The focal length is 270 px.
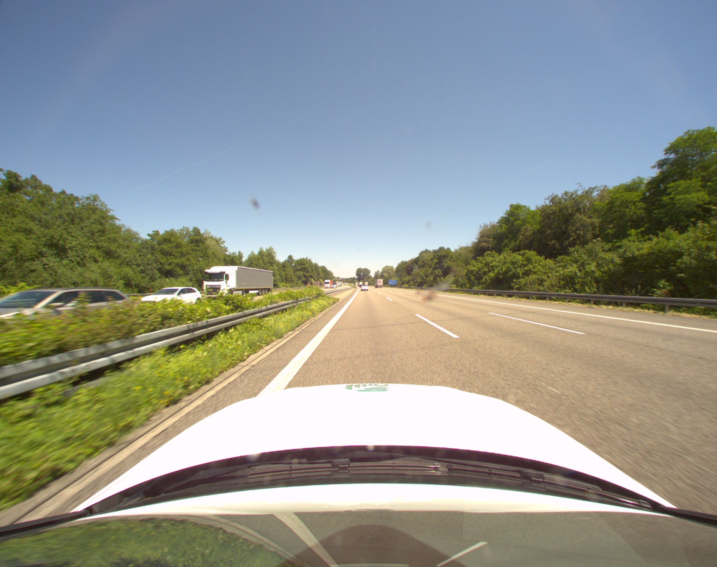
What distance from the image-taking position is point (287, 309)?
41.3ft

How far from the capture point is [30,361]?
109 inches

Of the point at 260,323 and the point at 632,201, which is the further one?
the point at 632,201

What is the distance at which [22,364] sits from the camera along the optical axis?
2.72 m

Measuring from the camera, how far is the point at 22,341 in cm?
279

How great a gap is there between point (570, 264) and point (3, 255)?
140 feet

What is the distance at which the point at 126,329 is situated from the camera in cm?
390

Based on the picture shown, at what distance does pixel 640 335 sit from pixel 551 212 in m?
50.2

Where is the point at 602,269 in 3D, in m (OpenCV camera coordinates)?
(17.61, -0.89, 19.80)

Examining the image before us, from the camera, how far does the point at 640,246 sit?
1698 centimetres

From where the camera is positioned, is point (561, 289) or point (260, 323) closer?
point (260, 323)

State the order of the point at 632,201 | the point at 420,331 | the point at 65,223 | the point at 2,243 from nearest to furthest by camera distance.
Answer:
1. the point at 420,331
2. the point at 2,243
3. the point at 65,223
4. the point at 632,201

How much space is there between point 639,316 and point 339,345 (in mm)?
12757

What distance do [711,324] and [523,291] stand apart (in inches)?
719

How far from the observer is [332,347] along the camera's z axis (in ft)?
21.4

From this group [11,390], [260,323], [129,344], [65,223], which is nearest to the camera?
[11,390]

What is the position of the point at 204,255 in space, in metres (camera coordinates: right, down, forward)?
(-29.29, -4.89, 49.49)

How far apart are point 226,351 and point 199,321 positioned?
1.00 meters

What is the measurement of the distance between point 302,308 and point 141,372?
1001 cm

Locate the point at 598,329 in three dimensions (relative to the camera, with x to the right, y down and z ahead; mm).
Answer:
(7227, 1452, 8258)

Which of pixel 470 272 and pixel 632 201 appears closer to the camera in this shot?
pixel 632 201

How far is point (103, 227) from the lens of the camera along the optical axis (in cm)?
3148

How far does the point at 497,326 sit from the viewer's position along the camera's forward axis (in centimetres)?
910
